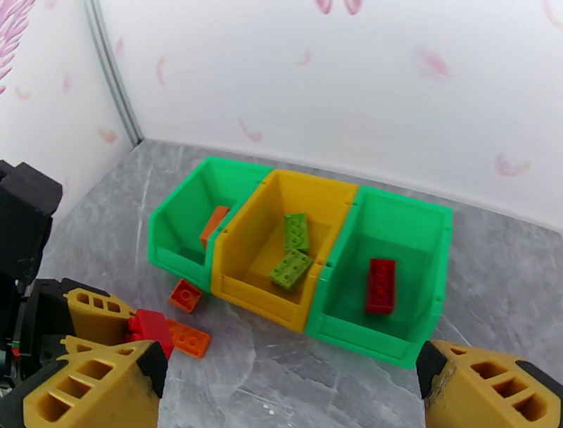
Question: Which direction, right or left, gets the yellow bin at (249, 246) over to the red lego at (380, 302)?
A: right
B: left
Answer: A

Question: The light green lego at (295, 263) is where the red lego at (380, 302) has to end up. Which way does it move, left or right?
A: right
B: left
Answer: B

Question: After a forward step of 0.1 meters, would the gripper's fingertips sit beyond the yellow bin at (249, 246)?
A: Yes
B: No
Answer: B

